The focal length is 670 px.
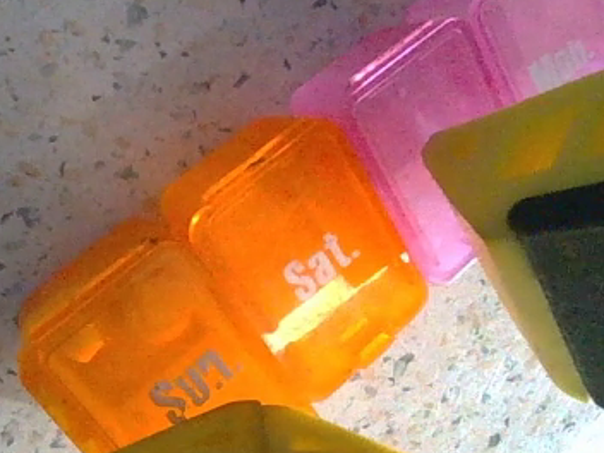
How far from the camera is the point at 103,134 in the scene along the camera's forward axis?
4.19 inches

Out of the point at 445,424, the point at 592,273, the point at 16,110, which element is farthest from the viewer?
the point at 445,424

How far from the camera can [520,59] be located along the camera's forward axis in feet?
0.383

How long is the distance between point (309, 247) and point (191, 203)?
20mm

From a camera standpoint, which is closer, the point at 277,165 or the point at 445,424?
the point at 277,165

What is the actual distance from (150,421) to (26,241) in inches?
1.36

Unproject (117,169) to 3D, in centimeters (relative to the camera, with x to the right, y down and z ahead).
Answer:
(-3.1, -1.0, 10.9)

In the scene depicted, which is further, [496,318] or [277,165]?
[496,318]

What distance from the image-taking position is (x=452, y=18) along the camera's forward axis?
0.111m

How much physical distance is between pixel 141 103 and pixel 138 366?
0.042 m

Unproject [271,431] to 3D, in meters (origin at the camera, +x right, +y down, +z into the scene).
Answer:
(-0.004, 0.025, 0.081)

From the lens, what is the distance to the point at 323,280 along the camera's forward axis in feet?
0.350

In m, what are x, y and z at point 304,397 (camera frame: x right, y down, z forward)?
(0.000, 0.028, 0.110)

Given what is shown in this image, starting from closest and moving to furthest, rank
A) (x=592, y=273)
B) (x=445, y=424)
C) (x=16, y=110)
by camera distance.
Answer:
1. (x=592, y=273)
2. (x=16, y=110)
3. (x=445, y=424)

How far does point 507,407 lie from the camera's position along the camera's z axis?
163 millimetres

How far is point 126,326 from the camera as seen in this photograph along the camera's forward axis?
94mm

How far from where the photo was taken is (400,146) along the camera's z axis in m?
0.109

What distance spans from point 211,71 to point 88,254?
37 mm

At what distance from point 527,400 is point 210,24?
0.116 m

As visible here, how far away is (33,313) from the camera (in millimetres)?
99

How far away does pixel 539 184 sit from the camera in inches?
2.97

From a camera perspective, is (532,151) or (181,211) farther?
(181,211)
